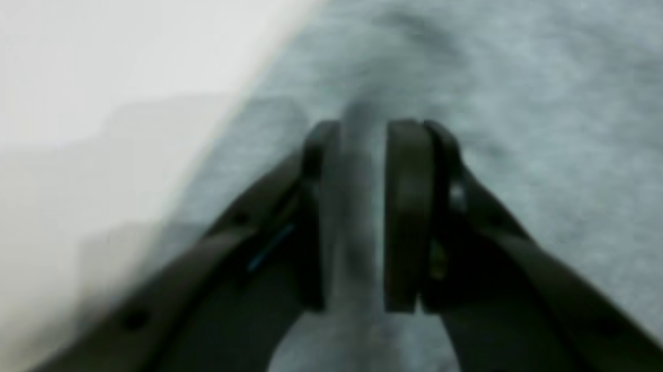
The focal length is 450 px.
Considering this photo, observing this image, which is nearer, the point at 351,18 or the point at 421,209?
the point at 421,209

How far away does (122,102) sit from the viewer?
0.498 ft

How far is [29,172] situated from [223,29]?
7.5 cm

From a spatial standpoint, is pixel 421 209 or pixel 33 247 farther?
pixel 33 247

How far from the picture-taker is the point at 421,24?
0.596 ft

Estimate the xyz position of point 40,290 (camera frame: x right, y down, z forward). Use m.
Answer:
(-0.091, 0.033, 0.151)

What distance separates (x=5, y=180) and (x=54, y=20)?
0.164 ft

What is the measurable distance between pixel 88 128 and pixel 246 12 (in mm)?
65

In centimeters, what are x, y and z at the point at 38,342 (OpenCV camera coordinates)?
(-9.3, 5.0, 15.3)

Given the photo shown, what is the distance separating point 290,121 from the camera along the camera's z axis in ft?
0.553

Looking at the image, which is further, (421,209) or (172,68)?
(172,68)

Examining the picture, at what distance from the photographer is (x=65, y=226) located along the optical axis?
15.1 centimetres

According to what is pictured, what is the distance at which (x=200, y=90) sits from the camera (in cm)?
16.0

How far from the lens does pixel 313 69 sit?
170 millimetres

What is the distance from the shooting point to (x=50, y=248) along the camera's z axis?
5.93 inches

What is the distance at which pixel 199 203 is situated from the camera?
0.163m

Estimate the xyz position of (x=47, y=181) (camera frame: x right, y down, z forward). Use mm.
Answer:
(-87, -2, 148)

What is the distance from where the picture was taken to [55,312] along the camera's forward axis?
0.154m

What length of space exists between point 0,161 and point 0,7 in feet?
0.146

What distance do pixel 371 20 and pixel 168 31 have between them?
2.94 inches

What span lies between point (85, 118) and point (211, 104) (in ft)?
0.125
